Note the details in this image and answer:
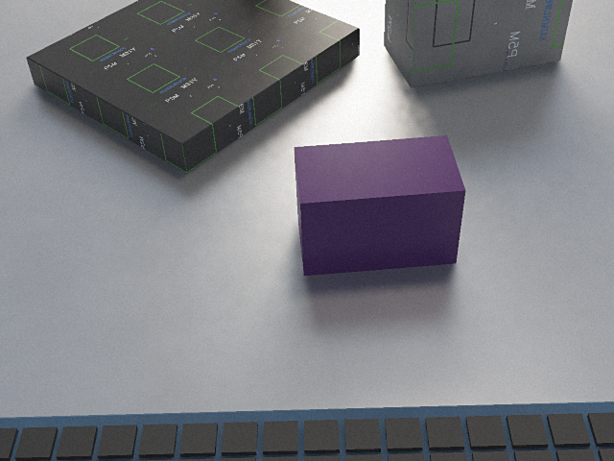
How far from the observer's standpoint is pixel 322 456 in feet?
1.23

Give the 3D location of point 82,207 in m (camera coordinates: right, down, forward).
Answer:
(-0.144, -0.014, 0.529)

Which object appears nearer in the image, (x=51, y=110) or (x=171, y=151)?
(x=171, y=151)

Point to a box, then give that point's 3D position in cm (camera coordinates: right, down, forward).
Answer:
[193,69], at (-8.2, -11.6, 59.6)

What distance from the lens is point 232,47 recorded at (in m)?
0.62

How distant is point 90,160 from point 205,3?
18.3 cm

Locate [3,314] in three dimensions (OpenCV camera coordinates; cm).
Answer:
(-17.1, 4.7, 46.5)

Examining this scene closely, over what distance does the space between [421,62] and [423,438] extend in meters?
0.31

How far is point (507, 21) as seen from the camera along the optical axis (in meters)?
0.60

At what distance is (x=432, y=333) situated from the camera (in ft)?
1.46

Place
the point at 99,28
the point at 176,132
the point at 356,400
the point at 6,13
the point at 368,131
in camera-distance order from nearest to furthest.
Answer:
the point at 356,400 → the point at 176,132 → the point at 368,131 → the point at 99,28 → the point at 6,13

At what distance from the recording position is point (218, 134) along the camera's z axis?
556mm

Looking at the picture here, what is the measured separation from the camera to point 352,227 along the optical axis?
0.46m

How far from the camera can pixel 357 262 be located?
0.47 m

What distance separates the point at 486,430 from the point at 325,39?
342 millimetres

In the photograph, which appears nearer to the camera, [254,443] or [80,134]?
[254,443]

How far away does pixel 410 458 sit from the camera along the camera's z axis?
0.37 meters

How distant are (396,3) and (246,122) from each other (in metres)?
0.14
